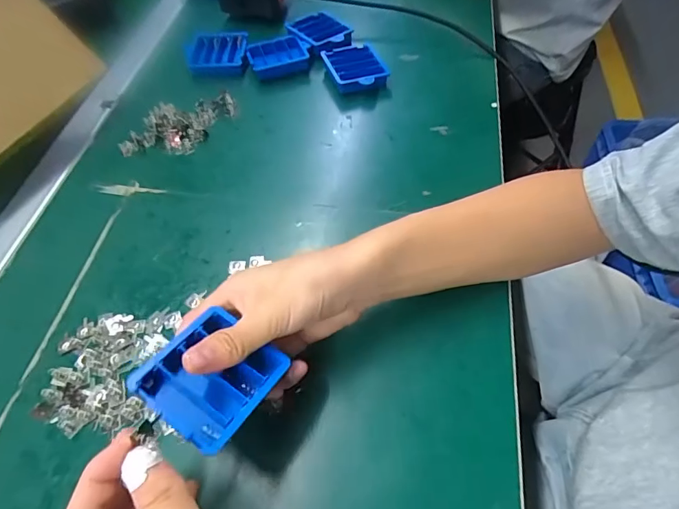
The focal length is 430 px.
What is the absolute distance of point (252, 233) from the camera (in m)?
0.400

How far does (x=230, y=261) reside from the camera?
0.386 meters

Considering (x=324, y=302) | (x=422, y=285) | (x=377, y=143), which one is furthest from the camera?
(x=377, y=143)

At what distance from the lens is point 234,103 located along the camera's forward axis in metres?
0.504

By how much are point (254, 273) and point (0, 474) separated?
0.761 ft

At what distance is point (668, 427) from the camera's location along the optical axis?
1.249 ft

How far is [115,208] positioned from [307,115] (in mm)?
228

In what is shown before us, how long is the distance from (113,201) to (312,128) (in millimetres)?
222

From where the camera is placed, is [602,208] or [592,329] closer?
[602,208]

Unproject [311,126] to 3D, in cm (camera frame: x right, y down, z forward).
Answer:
(-3.1, -14.3, 47.9)

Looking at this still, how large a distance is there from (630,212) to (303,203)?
0.269 m

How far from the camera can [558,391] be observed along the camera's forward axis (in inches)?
19.09

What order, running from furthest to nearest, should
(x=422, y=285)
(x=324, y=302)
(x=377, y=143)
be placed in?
(x=377, y=143), (x=422, y=285), (x=324, y=302)

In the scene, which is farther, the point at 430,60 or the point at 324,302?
the point at 430,60

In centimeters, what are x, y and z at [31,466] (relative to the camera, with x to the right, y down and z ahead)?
(-21.8, 15.0, 30.3)

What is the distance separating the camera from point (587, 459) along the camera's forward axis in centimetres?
37.8

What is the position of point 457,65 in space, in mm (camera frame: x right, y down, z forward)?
(147, -235, 530)

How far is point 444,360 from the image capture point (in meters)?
0.316

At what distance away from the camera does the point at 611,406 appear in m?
0.408

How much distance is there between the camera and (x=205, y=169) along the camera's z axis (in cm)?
45.5

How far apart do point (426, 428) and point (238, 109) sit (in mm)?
400

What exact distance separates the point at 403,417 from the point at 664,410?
26.6 cm
